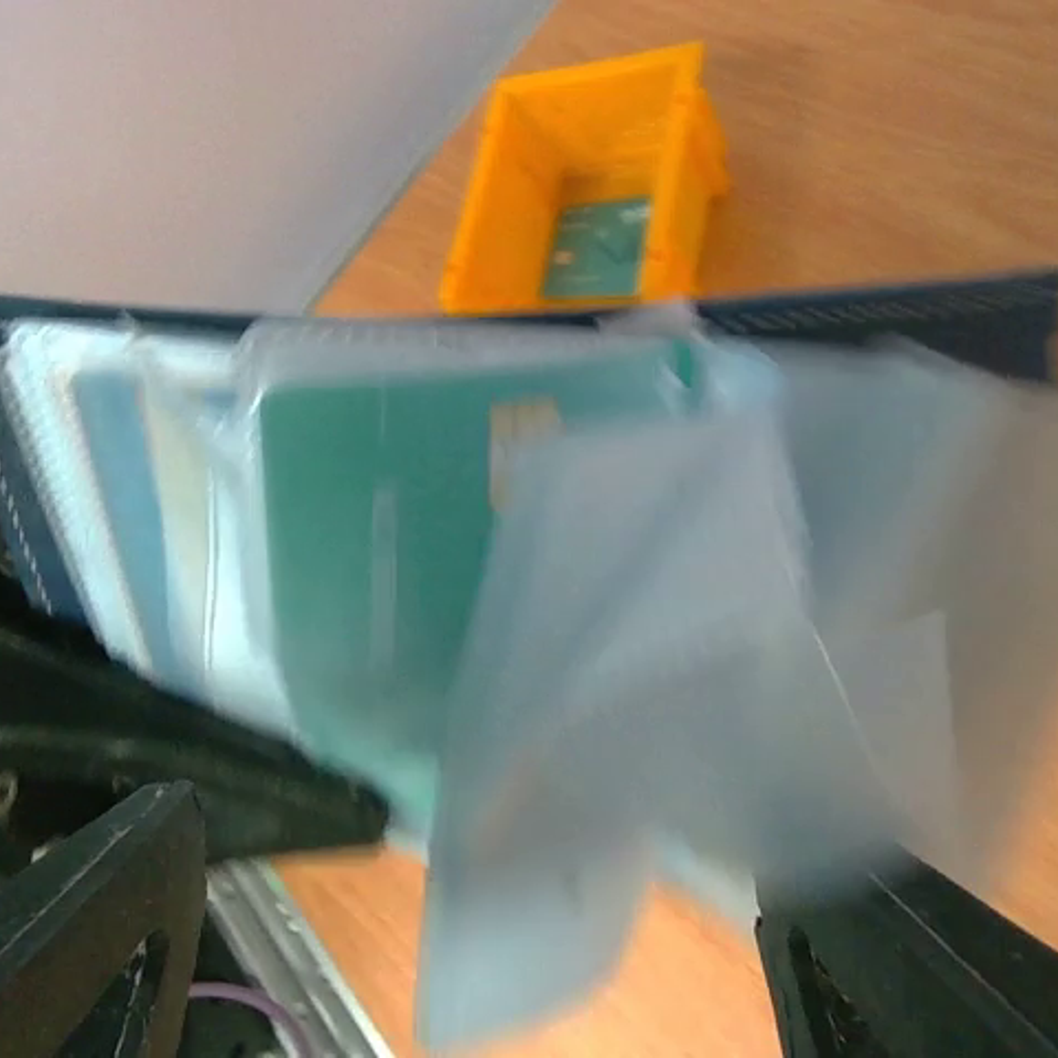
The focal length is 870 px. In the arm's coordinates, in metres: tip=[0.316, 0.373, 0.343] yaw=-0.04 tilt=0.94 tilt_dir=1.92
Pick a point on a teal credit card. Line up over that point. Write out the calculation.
Teal credit card: at (382, 468)
Where the gripper would land: (833, 867)
Error right in the image ≈ 0.001 m
Error up in the image ≈ 0.034 m
Image right, in the arm's axes = (cos(yaw), sin(yaw)) = (cos(-0.04), sin(-0.04)) = (0.999, -0.040)
Image up, in the arm's axes = (-sin(yaw), cos(yaw)) = (0.040, 0.999)
Move = error right × image right + error up × image up = 0.001 × (0.999, -0.040) + 0.034 × (0.040, 0.999) = (0.002, 0.034) m
New position = tip + move = (0.316, 0.373) + (0.002, 0.034) = (0.318, 0.407) m
Distance to move = √(0.002² + 0.034²) = 0.034 m
Lined up already (within 0.02 m)? 0.034 ≥ 0.02, so no
